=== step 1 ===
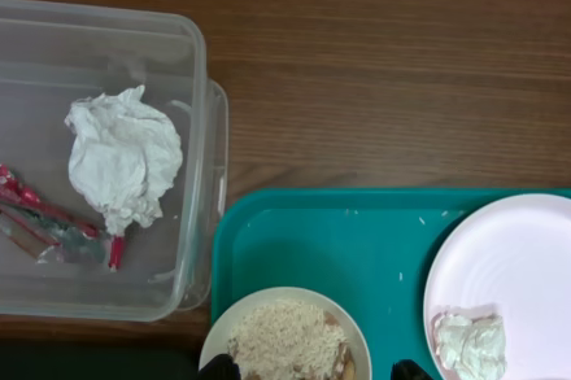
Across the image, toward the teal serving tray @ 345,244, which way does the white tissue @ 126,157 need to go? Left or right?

right

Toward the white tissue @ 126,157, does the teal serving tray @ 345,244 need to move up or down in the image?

up

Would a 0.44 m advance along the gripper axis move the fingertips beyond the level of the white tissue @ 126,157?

Yes

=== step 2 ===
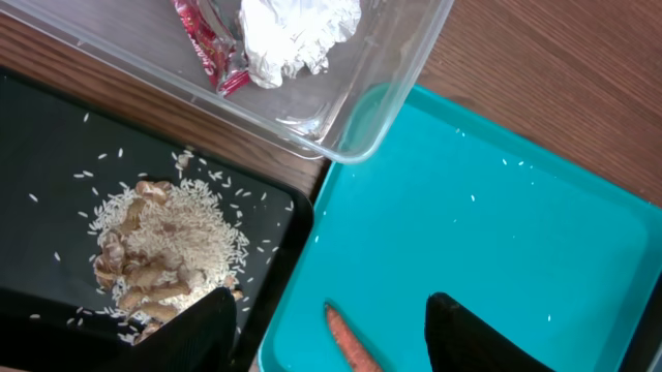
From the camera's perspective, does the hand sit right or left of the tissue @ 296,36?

right

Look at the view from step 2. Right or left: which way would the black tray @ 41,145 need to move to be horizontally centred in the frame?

right

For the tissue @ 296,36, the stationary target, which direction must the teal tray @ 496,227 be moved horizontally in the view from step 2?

left

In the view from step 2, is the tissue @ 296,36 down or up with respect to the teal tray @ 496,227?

up

